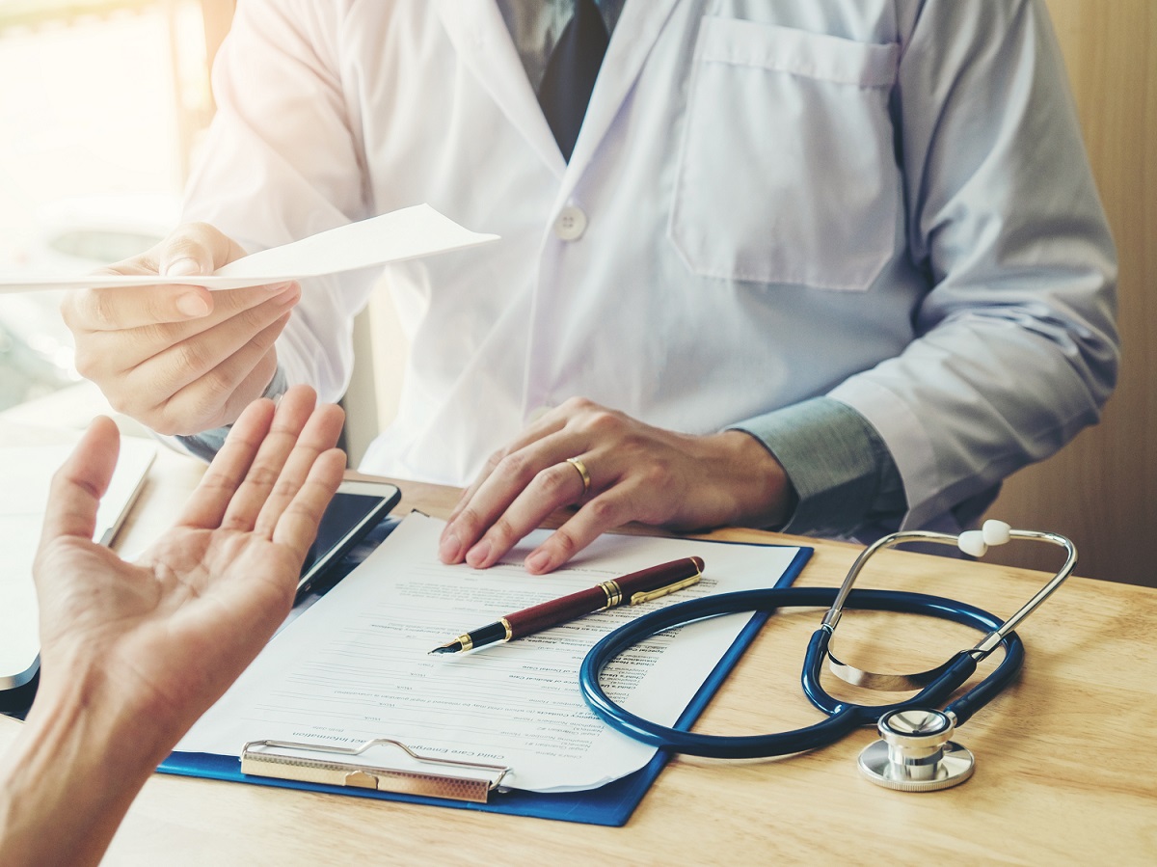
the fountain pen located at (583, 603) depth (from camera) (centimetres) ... 80.6
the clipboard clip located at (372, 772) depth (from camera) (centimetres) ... 67.0
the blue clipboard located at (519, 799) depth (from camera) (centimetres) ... 66.4
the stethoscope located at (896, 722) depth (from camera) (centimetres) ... 67.0
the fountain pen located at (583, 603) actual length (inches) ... 5.6
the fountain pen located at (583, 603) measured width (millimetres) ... 11
